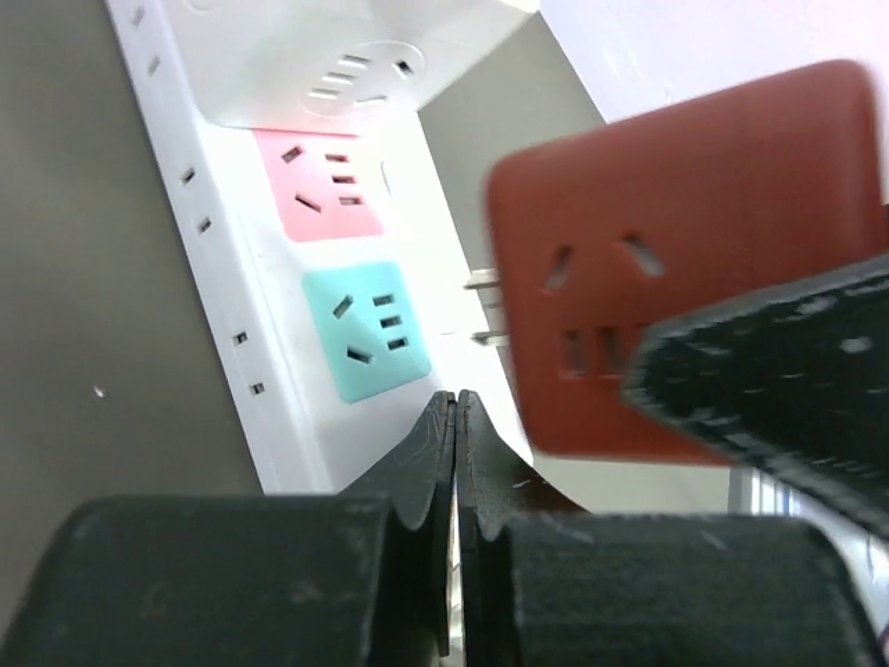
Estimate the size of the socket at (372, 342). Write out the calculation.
Actual span: about 3.3 cm
Opposite edges: (348, 267), (388, 390)
Apparent span = sqrt((388 - 348)^2 + (390 - 267)^2) = 129 px
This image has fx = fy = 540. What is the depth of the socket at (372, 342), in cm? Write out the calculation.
Depth = focal length * actual span / apparent span = 540 * 3.3 / 129 = 13.8 cm
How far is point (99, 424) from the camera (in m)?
0.121
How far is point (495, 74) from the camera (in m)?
0.285
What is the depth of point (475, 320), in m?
0.173
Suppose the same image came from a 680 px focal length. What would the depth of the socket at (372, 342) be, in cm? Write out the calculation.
Depth = focal length * actual span / apparent span = 680 * 3.3 / 129 = 17.4 cm
